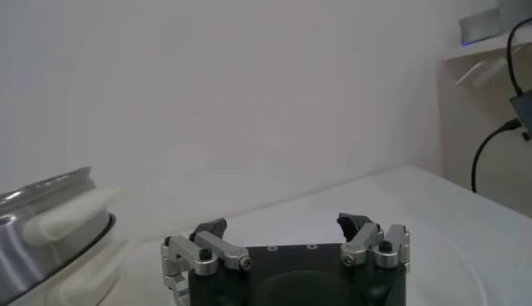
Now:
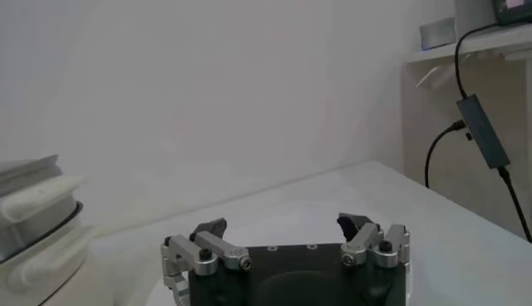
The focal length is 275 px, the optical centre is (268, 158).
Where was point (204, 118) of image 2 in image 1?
[232, 127]
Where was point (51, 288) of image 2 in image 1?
out of view
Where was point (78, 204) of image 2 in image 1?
[111, 217]
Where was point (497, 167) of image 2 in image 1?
out of view
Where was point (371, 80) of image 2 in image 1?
[405, 80]
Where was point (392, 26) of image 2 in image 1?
[427, 22]
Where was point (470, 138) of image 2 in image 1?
[527, 138]
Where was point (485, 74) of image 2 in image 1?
out of view
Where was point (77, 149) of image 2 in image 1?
[109, 161]
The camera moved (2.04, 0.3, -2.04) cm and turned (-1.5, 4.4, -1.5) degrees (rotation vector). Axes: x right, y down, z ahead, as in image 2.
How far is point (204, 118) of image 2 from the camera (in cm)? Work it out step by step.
Same point in image 1: (232, 127)
Lens distortion: small
Without the rotation = (232, 127) rotated by (1.5, -4.4, 1.5) degrees = (211, 118)
Parallax in x = 211 − 204 = 7 px, too small to triangulate
Depth by eye ≈ 61.5 cm
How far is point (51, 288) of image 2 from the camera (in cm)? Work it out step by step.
Same point in image 1: out of view, so can't triangulate
Depth by eye ≈ 27.7 cm
